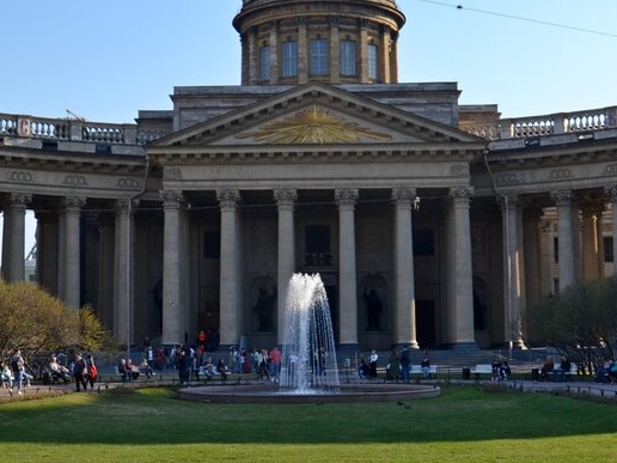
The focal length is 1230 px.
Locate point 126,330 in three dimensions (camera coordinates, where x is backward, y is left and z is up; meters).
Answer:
(-66.13, 9.76, -5.29)

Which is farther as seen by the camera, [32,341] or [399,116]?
[399,116]

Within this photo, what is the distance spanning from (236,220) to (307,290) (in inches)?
219

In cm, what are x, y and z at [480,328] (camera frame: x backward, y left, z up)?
(-7283, -1003, -564)

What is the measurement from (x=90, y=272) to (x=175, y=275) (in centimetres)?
1300

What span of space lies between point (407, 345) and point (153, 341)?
14.6 metres

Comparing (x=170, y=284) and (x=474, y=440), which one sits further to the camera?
(x=170, y=284)

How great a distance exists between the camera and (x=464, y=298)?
63.9 m

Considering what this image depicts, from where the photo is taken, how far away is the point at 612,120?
65.2 metres

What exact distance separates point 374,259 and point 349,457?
49504 millimetres

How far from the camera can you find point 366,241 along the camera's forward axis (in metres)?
71.8

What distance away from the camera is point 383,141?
6366 centimetres

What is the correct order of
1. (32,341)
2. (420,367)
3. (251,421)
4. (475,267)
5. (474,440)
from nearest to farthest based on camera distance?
(474,440)
(251,421)
(32,341)
(420,367)
(475,267)

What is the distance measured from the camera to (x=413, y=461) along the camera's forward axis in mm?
21870

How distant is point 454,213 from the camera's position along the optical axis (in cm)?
6397

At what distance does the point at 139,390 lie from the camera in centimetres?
4356

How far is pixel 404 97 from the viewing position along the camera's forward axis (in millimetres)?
70073

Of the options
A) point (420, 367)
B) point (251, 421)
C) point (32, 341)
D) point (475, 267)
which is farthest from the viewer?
point (475, 267)

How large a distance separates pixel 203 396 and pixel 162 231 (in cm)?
3546

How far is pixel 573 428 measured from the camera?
1114 inches

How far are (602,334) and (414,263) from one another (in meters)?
24.8

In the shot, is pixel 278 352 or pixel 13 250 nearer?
pixel 278 352

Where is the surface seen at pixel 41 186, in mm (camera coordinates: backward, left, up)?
(-64430, 14034, 2387)
